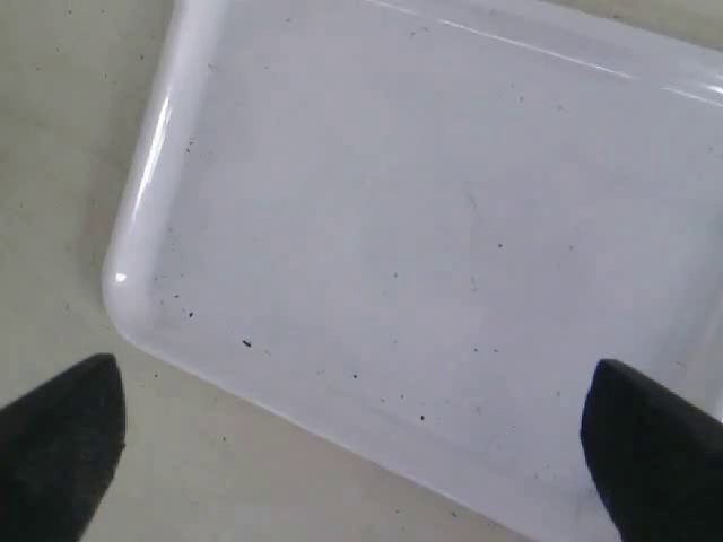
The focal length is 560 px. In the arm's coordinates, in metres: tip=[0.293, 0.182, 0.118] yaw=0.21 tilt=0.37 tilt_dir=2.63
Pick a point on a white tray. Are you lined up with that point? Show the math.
White tray: pixel (400, 213)
Going straight down, the gripper lands at: (432, 293)
Error right in the image ≈ -0.014 m
Error up in the image ≈ 0.034 m
Image right, in the arm's axes = (cos(yaw), sin(yaw)) = (cos(0.21), sin(0.21)) = (0.978, 0.208)
Image up, in the arm's axes = (-sin(yaw), cos(yaw)) = (-0.208, 0.978)
Move = error right × image right + error up × image up = -0.014 × (0.978, 0.208) + 0.034 × (-0.208, 0.978) = (-0.021, 0.030) m
Target = tip + move = (0.293, 0.182) + (-0.021, 0.030) = (0.272, 0.212) m
Length of the move = √((-0.021)² + 0.030²) = 0.037 m
Lined up (within 0.02 m)? 0.037 ≥ 0.02, so no
